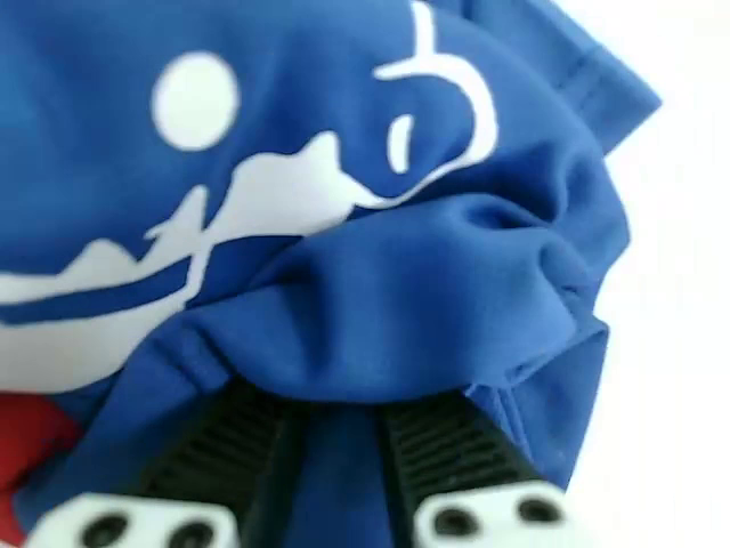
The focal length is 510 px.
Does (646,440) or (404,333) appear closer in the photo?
(404,333)

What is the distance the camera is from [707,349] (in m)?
0.111

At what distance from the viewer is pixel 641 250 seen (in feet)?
0.362

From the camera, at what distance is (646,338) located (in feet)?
0.368

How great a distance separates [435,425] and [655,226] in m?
0.063

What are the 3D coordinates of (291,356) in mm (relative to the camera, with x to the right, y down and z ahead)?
(-13, 15, 94)

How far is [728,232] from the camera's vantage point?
10.8 centimetres

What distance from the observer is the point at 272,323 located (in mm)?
95

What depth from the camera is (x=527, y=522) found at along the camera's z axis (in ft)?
0.248

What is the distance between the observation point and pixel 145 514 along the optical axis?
0.073m

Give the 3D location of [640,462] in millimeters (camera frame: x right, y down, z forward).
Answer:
(61, 42, 115)

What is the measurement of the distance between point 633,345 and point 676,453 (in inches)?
1.03

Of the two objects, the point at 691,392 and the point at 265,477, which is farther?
the point at 691,392

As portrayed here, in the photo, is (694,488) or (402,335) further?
(694,488)

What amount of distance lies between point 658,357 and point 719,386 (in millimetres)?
14

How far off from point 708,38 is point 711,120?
17 mm

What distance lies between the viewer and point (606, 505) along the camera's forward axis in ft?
0.383

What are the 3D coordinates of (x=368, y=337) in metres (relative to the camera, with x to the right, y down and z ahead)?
(0.001, 0.011, 0.093)

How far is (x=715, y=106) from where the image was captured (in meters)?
0.106
